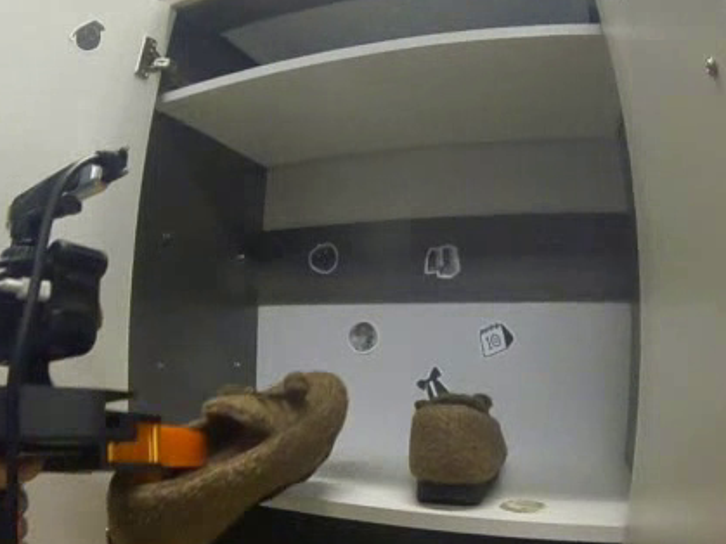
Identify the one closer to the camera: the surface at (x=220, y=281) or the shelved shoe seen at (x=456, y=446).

shelved shoe seen at (x=456, y=446)

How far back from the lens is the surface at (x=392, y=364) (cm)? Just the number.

69.1

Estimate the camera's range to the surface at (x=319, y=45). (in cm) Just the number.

73.9

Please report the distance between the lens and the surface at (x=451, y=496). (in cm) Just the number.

39.3

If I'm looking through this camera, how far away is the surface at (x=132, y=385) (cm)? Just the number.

53.2

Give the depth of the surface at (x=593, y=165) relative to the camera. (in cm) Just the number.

65.1

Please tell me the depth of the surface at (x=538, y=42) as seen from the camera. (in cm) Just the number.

45.6

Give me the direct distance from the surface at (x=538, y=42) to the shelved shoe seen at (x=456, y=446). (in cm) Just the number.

41.1

